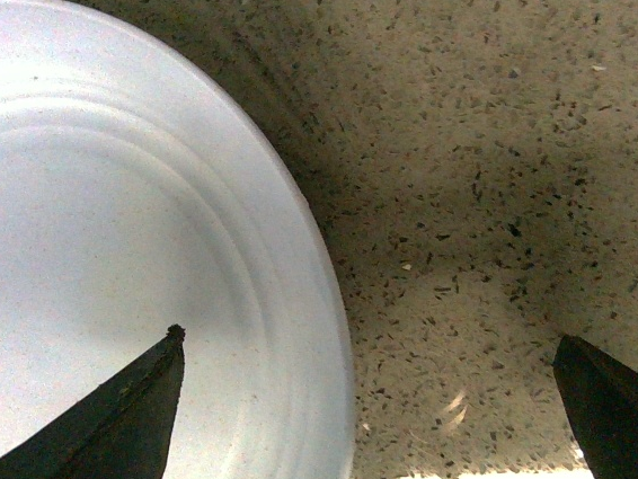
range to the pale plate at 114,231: 13.4 cm
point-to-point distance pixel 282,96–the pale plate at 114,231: 6.4 cm
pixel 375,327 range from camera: 12.8 cm
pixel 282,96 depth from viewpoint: 13.5 cm
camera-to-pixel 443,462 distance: 12.1 cm
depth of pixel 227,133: 11.8 cm
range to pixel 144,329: 13.1 cm
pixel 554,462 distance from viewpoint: 11.6 cm
